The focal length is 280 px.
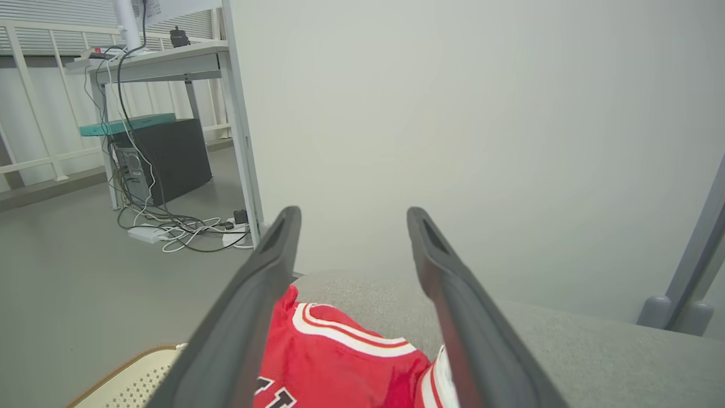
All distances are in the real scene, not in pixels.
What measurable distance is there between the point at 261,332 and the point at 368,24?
0.610 meters

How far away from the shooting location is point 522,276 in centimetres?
60.5

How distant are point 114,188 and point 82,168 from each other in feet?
2.762

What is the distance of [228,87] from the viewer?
78.1cm

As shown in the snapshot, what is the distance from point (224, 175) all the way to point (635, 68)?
223.4cm

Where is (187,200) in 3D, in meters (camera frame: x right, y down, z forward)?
(-1.053, 0.014, 1.676)

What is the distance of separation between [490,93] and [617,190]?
0.927 ft

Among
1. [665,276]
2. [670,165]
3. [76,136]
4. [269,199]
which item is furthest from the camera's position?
[76,136]

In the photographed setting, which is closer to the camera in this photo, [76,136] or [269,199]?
[269,199]

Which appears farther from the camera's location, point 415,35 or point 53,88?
point 53,88

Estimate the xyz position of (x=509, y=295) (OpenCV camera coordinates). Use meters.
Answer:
(0.339, 0.222, 0.631)

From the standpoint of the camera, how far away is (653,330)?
11.97 inches

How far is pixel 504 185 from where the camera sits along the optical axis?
0.555m

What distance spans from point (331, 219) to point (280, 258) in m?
0.684

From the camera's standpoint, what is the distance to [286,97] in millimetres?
678

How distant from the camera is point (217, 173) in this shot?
2.156 metres

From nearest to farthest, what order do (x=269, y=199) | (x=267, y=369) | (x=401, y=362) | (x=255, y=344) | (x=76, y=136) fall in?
1. (x=255, y=344)
2. (x=267, y=369)
3. (x=401, y=362)
4. (x=269, y=199)
5. (x=76, y=136)

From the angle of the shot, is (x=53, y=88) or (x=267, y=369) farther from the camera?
(x=53, y=88)

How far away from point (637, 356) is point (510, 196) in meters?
0.332

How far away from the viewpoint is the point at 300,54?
623 millimetres

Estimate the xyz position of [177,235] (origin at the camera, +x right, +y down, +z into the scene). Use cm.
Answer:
(-86.5, 17.3, 129.4)

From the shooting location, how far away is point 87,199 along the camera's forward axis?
1.826m

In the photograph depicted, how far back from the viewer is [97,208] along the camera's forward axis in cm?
167.1
